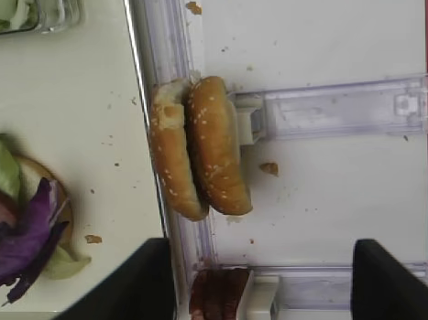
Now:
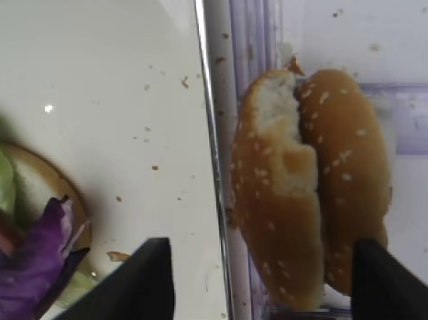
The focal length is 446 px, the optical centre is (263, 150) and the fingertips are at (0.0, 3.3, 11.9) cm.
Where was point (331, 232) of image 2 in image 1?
[200, 158]
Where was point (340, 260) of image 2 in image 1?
[208, 177]
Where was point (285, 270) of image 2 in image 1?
[169, 174]
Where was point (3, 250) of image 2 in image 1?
[8, 224]
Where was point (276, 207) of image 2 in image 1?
[161, 136]
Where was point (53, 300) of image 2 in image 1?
[42, 267]
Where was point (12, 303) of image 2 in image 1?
[13, 260]
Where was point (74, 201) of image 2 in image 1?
[60, 190]
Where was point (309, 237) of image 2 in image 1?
[179, 151]
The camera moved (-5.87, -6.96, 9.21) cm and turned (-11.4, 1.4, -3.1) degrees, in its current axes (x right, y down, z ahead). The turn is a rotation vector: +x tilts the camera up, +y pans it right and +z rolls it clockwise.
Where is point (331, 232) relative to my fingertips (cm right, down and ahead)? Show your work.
Match in image 1: (200, 158)
Lens distortion: small
Without the rotation = (200, 158) rotated by (11.4, -1.4, 3.1) degrees = (190, 64)
Disparity in y = 64 - 232 = -168 px
Pixels from centre = 64 - 150 = -86 px
Depth = (focal length · move down - pixels from centre · move ahead) / disparity = (446 · (-6.96) - (-86) · 9.21) / (-168) = (-3104.16 - (-792.06)) / (-168) = -2312.1 / (-168) = 13.8 cm
Right of the camera = (x - centre x) · depth / focal length = (331 - 263) · 13.8 / 446 = 2.1 cm
Down from the camera = (y - centre y) · depth / focal length = (232 - 150) · 13.8 / 446 = 2.5 cm
Offset = (right, down, depth) - fingertips = (2.1, 2.5, 13.8) - (0.0, 3.3, 11.9) = (2.1, -0.8, 1.9) cm
Between the fingers? no
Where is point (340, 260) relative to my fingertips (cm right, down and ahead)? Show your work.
Match in image 1: (208, 177)
Lens distortion: small
Without the rotation = (208, 177) rotated by (11.4, -1.4, 3.1) degrees = (197, 84)
Disparity in y = 84 - 260 = -176 px
Pixels from centre = 84 - 150 = -66 px
Depth = (focal length · move down - pixels from centre · move ahead) / disparity = (446 · (-6.96) - (-66) · 9.21) / (-176) = (-3104.16 - (-607.86)) / (-176) = -2496.3 / (-176) = 14.2 cm
Right of the camera = (x - centre x) · depth / focal length = (340 - 263) · 14.2 / 446 = 2.5 cm
Down from the camera = (y - centre y) · depth / focal length = (260 - 150) · 14.2 / 446 = 3.5 cm
Offset = (right, down, depth) - fingertips = (2.5, 3.5, 14.2) - (0.0, 3.3, 11.9) = (2.5, 0.2, 2.3) cm
Between the fingers? no
